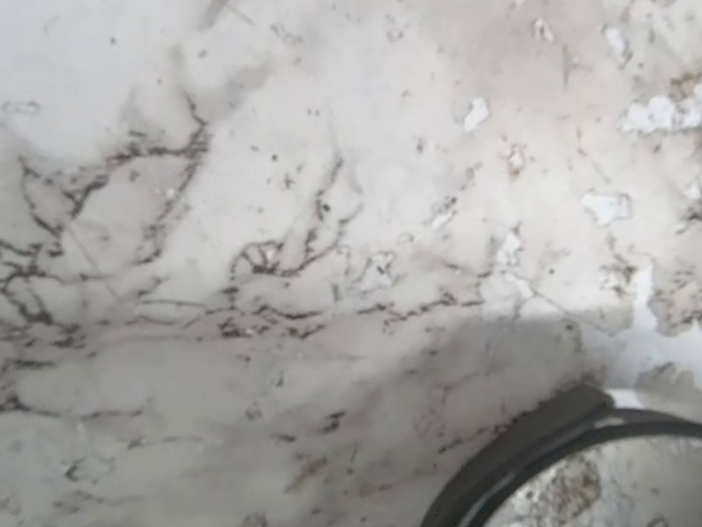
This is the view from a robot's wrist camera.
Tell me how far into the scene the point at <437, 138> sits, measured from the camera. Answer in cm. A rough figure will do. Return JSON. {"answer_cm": 12}
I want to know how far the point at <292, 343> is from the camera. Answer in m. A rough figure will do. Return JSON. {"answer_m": 0.12}
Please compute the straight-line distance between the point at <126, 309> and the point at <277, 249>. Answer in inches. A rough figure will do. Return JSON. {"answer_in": 1}
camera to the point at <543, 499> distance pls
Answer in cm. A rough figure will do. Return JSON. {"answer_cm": 12}
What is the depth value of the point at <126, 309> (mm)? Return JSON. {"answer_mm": 112}
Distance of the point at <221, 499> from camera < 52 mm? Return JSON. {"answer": false}
